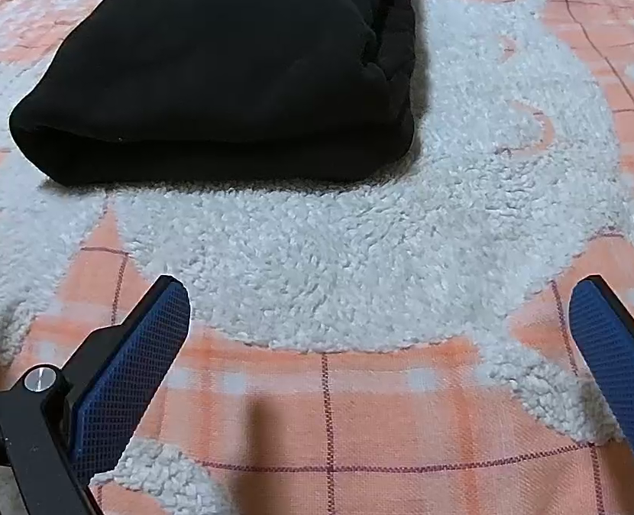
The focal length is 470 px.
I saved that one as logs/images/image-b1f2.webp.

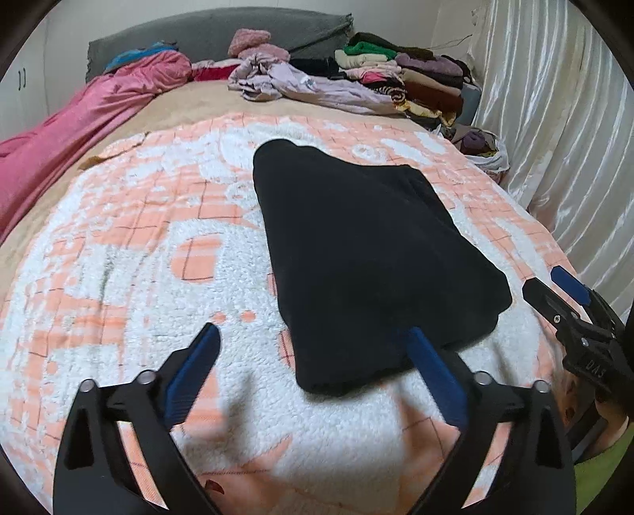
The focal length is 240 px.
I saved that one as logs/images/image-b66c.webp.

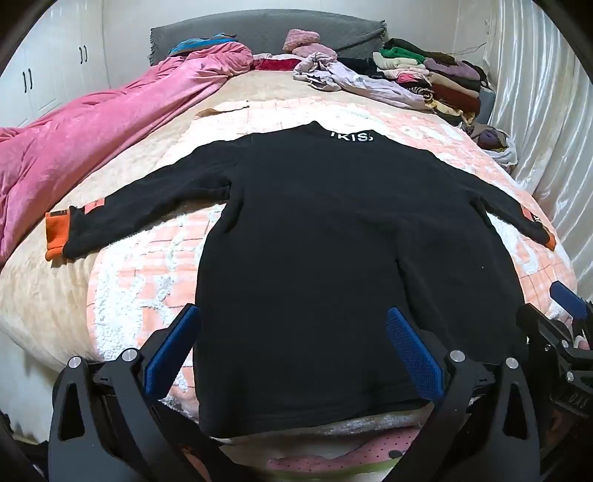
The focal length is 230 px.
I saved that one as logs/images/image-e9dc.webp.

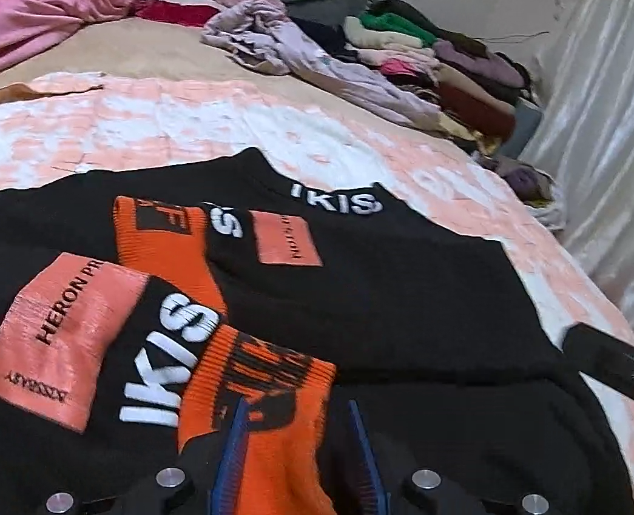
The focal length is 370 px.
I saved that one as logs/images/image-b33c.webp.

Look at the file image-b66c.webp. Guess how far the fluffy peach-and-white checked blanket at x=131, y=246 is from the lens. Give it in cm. 19.5
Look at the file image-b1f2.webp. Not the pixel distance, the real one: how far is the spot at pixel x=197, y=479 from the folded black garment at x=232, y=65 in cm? 15.7
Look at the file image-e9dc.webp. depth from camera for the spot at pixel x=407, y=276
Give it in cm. 20.1
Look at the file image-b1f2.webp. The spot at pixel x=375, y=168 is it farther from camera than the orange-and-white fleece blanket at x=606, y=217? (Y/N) Y
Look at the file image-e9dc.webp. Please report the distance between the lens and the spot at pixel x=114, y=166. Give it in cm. 36.6
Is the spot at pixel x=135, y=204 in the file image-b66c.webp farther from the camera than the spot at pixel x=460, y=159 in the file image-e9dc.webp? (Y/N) N
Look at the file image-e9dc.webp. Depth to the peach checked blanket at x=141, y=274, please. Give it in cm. 19.9
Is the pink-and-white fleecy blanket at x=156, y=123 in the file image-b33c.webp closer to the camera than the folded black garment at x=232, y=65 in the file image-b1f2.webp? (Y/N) N
